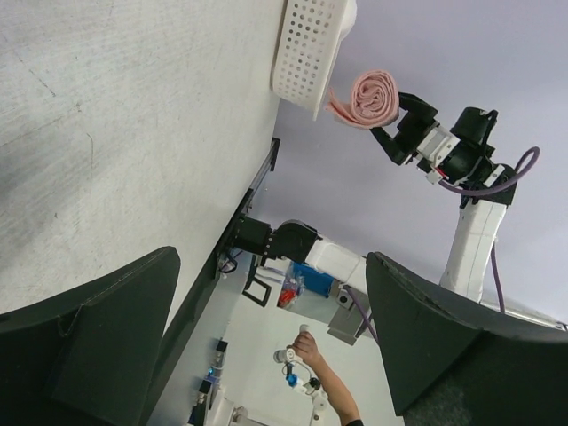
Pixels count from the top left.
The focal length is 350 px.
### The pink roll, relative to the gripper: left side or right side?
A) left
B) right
B

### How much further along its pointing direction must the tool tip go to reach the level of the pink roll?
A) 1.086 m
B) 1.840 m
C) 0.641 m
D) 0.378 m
D

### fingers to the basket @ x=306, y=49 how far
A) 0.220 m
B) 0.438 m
B

